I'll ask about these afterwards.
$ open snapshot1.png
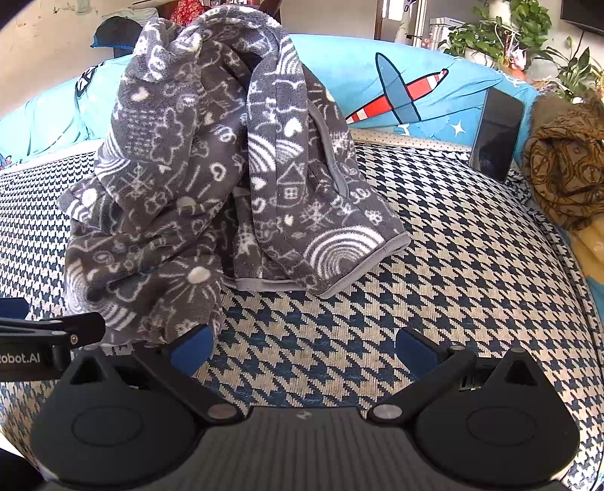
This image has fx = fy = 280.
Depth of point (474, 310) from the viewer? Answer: 0.213 meters.
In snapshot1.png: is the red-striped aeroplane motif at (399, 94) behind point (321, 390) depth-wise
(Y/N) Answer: Y.
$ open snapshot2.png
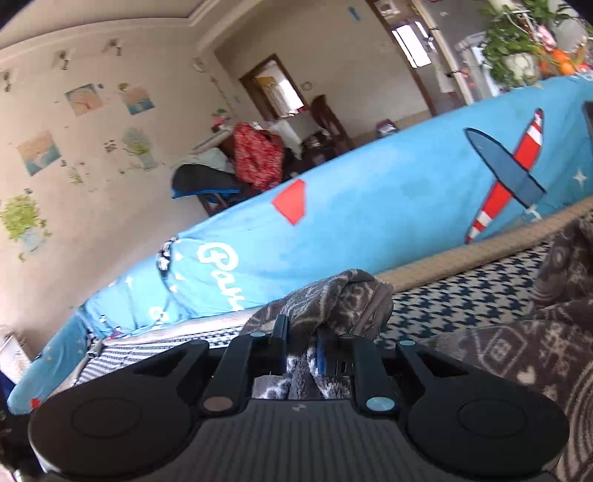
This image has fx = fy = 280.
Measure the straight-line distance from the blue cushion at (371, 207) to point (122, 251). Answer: 1.983 meters.
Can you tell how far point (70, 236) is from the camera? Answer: 1.434 meters.
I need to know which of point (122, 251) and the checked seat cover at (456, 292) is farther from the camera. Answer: Point (122, 251).
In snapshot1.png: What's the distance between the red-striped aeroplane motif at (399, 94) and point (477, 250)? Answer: 0.284 meters.
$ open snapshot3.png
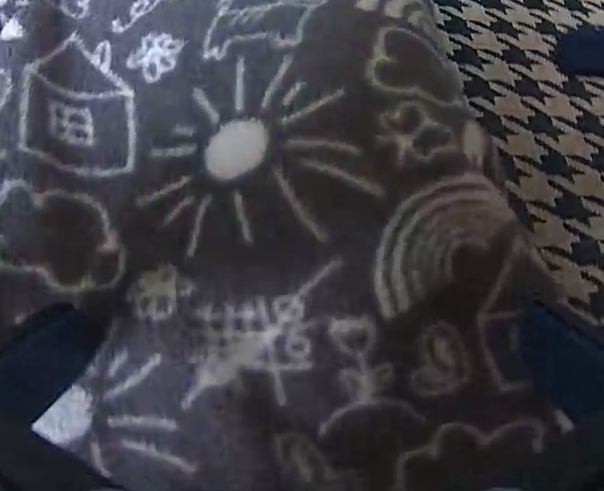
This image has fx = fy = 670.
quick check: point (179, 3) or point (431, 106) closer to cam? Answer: Point (431, 106).
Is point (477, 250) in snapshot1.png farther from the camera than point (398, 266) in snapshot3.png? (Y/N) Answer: Y.
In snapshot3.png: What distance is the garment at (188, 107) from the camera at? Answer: 0.167 meters.
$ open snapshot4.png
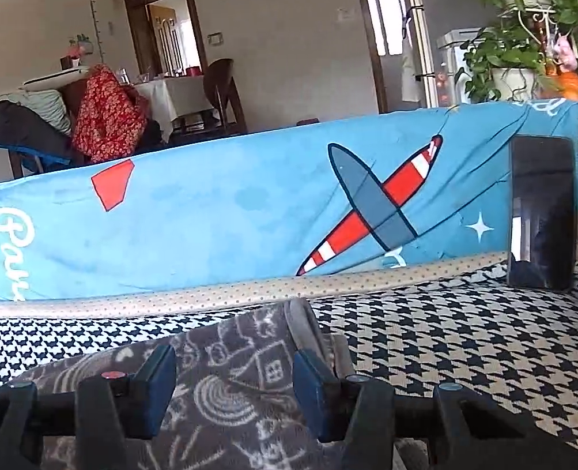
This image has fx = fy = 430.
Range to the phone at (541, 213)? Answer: 0.402 meters.
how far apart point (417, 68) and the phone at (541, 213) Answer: 2.189 meters.
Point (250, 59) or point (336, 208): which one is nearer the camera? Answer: Point (336, 208).
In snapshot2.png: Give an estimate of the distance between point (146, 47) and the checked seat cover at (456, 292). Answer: 3.486 meters.
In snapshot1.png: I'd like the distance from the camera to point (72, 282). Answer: 0.158 meters.
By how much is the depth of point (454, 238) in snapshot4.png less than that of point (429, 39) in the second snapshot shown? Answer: 1.071 meters.
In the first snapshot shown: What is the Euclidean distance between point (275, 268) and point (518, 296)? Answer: 0.237 meters.
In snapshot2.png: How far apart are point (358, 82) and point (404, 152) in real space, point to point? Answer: 3.957 meters.
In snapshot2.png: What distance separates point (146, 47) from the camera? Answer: 2.037 meters.
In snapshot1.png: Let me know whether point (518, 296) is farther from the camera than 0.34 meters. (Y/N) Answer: N.
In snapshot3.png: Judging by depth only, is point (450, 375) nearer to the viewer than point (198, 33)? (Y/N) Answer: Y.
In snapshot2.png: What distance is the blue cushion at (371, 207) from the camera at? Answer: 0.346 meters.
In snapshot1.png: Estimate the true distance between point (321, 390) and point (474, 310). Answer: 0.150 meters.
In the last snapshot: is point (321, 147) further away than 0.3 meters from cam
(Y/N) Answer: Y.
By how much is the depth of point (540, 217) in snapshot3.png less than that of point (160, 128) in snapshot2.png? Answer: 1.950 meters.
